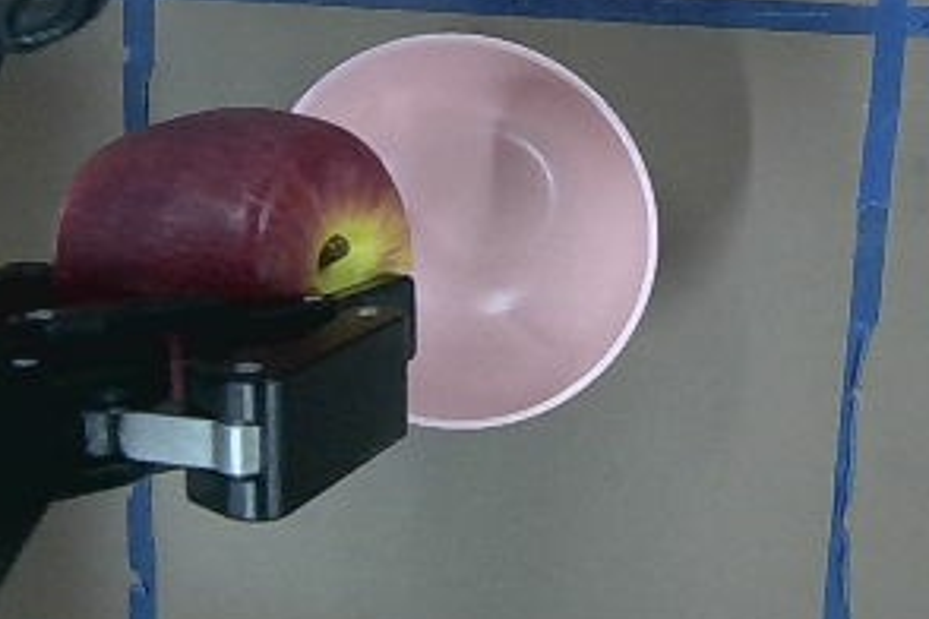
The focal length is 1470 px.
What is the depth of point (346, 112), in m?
0.46
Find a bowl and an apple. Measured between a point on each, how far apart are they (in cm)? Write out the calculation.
Bowl: at (513, 165), depth: about 48.6 cm
Apple: at (219, 200), depth: about 28.9 cm
Offset in the image plane: about 3.6 cm
Depth offset = 48.6 - 28.9 = 19.7 cm
Distance = sqrt(offset in the image plane^2 + depth offset^2) = sqrt(3.6^2 + 19.7^2) = 20.0 cm
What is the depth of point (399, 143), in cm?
48.5
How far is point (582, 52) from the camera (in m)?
0.48
